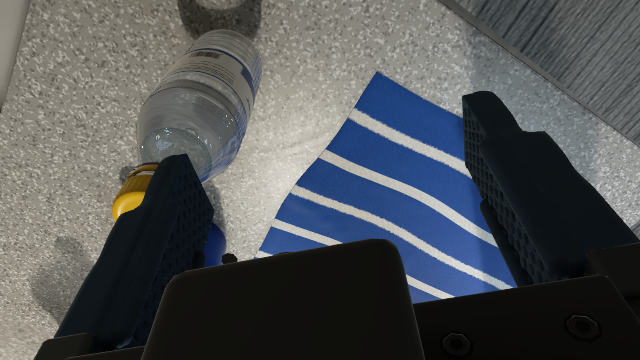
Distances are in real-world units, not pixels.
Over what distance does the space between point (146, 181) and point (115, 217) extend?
0.88 inches

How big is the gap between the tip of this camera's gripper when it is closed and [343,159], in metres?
0.283

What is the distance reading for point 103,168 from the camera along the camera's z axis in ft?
1.464

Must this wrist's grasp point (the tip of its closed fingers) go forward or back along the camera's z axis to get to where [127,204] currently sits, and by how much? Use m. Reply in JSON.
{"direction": "forward", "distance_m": 0.042}

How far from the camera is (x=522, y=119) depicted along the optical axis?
41.8 centimetres

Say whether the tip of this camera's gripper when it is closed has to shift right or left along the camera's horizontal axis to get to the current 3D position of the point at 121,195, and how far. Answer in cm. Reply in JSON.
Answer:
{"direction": "left", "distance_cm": 9.2}

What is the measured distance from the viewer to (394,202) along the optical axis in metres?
0.469

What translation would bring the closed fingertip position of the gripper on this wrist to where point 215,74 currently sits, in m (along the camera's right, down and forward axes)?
(-0.069, -0.059, 0.124)

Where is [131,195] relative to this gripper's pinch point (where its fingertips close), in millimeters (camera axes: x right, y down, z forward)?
(-87, 15, 39)

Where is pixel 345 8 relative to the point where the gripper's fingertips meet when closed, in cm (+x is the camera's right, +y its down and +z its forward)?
(1.8, -13.3, 20.6)

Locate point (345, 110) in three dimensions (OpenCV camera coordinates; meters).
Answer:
(0.024, -0.065, 0.413)

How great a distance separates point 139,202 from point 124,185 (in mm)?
12

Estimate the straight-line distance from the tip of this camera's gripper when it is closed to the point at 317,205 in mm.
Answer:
314

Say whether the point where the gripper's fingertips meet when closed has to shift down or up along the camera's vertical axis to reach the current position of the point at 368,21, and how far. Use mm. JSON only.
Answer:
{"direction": "up", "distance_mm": 124}

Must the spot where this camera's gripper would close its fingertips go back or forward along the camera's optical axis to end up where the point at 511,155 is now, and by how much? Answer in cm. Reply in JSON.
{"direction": "back", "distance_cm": 4.4}

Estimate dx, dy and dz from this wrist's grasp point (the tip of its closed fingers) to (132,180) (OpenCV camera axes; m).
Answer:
(-0.089, 0.008, 0.046)

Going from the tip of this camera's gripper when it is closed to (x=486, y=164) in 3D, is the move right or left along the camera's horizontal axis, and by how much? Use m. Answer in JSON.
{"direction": "right", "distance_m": 0.046}

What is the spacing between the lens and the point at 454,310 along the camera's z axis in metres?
0.070

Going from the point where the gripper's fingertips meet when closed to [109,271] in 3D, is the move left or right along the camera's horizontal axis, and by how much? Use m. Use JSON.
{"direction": "left", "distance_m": 0.056}

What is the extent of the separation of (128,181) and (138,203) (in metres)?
0.014
